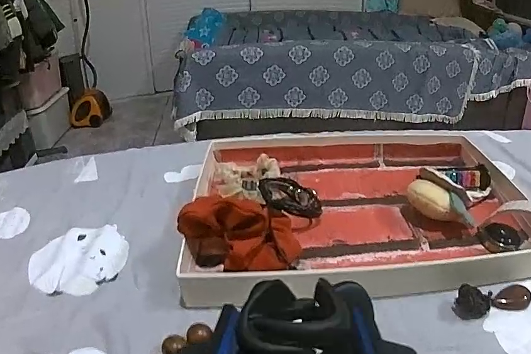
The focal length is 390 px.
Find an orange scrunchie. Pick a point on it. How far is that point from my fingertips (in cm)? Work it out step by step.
Where the fingertips would meet: pixel (292, 312), depth ≈ 13.1 cm
Orange scrunchie: pixel (259, 237), depth ≈ 29.7 cm
Ahead = object depth - fingertip depth = 29.7 - 13.1 = 16.6 cm
Right of the fingertips ≈ -2.5 cm
Down from the fingertips ≈ -1.5 cm
Total distance = √(ahead² + right² + down²) = √(16.6² + (-2.5)² + (-1.5)²) = 16.9 cm
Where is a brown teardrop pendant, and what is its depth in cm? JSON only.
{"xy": [514, 297], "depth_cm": 27.3}
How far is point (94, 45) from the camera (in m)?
2.856
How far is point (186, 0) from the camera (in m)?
2.859
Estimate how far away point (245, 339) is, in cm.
9.9
